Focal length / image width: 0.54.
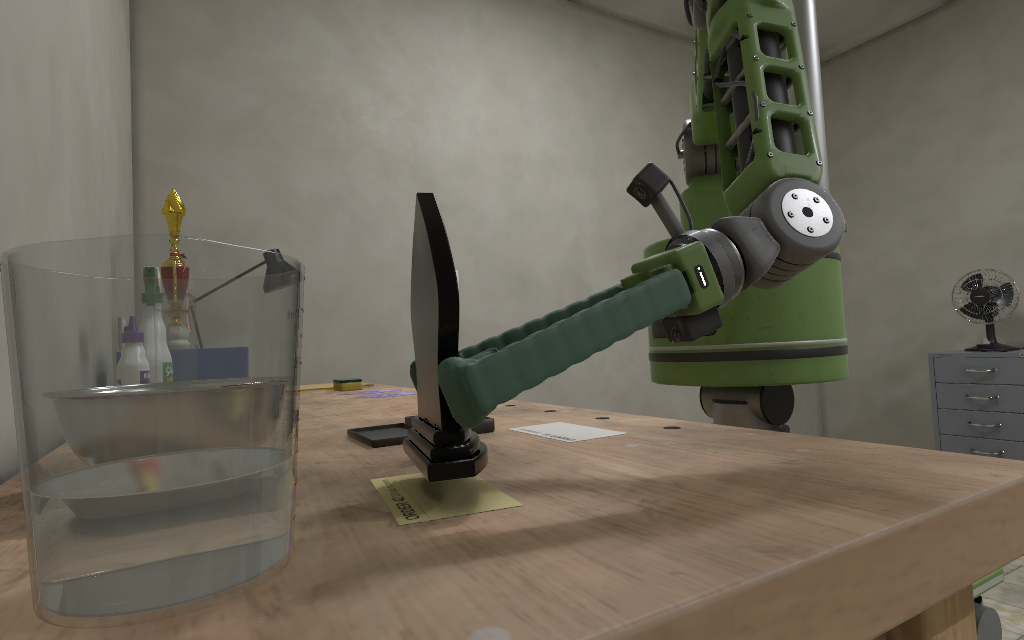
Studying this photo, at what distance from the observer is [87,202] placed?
1.029 meters

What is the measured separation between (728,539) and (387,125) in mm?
2374

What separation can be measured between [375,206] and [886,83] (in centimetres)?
313.7

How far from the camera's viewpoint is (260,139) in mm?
2112

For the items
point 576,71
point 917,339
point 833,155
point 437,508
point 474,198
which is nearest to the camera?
point 437,508

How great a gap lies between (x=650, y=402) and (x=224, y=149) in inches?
90.04

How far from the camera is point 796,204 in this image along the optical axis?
1.510ft

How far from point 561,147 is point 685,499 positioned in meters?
2.658

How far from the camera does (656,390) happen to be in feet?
9.918

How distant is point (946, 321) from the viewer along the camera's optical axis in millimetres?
3114

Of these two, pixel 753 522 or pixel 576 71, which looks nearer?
pixel 753 522

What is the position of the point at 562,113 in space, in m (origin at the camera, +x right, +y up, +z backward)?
(0.255, 1.041, -2.828)

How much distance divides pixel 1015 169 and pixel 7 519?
12.803ft

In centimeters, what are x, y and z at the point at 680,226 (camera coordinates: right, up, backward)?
(13.9, 7.7, -46.3)

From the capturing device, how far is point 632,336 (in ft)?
9.722

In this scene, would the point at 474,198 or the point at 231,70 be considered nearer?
the point at 231,70

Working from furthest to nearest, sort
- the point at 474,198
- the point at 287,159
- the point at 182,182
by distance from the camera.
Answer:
the point at 474,198 → the point at 287,159 → the point at 182,182

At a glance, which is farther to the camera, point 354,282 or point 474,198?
point 474,198

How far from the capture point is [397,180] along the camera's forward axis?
2371mm

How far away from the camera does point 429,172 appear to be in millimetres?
2446

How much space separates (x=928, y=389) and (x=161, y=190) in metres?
3.892

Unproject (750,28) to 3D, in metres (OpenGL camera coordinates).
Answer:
(0.228, 0.279, -0.537)

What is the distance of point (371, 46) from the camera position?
7.716ft
